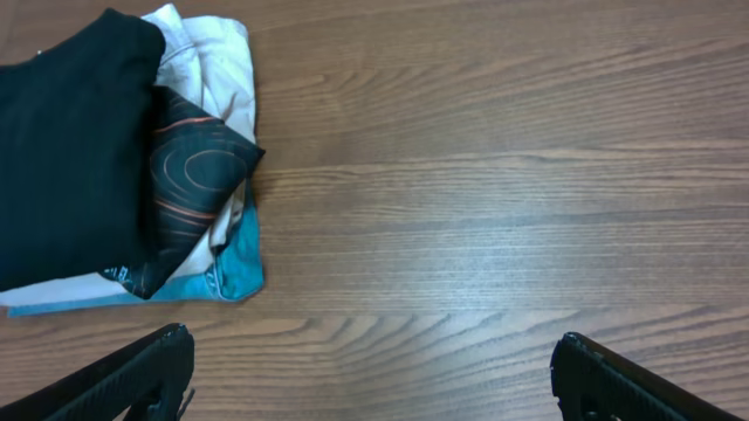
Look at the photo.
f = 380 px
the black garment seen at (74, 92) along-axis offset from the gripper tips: 8.3 inches
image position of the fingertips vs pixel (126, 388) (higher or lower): higher
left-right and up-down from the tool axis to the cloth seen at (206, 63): 7.1 inches to the left; 1.4 inches up
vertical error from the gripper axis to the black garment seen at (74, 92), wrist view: 1.2 inches up
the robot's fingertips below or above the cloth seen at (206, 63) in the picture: below
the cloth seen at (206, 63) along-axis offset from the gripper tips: 14.2 inches
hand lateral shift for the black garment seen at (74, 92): 8.6 inches to the left
